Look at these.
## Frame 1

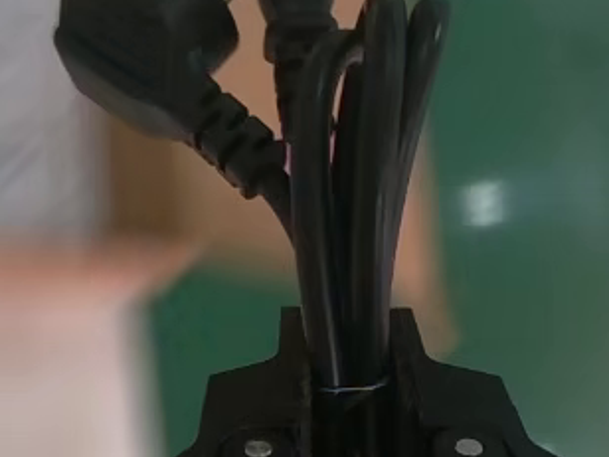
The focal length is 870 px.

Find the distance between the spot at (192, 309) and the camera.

378 millimetres

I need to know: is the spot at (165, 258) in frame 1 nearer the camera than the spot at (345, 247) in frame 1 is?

No

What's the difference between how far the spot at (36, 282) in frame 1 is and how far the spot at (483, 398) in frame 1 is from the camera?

192 millimetres

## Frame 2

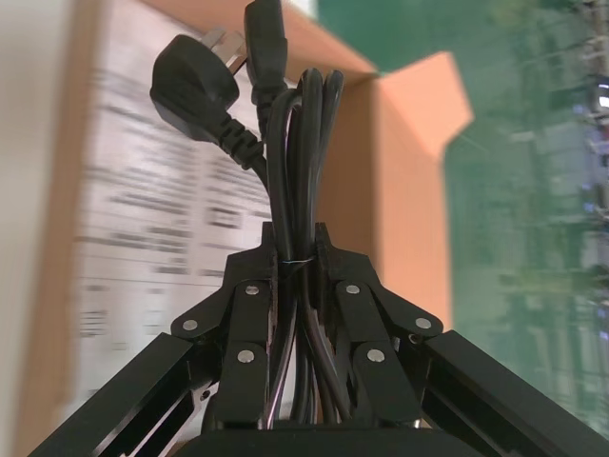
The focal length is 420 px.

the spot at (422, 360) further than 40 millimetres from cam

Yes

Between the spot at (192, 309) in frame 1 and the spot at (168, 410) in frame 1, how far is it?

47 millimetres

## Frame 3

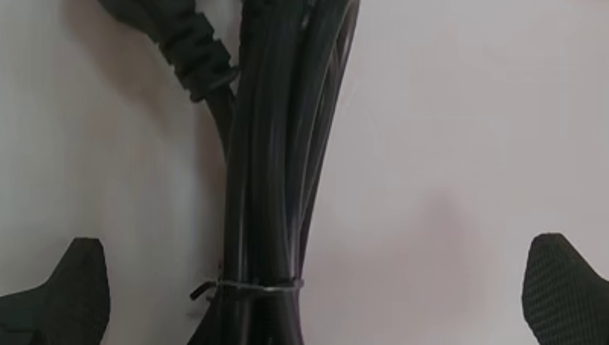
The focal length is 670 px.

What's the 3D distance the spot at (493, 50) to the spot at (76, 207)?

140 millimetres

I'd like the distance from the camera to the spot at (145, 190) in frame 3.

165 millimetres

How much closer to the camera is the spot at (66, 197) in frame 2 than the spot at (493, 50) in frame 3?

32 millimetres

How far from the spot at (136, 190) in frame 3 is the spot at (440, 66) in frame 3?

103 millimetres

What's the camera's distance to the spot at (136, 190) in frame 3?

164 millimetres

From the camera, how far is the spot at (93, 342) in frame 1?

337 millimetres

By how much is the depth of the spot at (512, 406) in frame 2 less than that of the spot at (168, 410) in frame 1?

279 millimetres

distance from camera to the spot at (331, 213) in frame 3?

187 millimetres

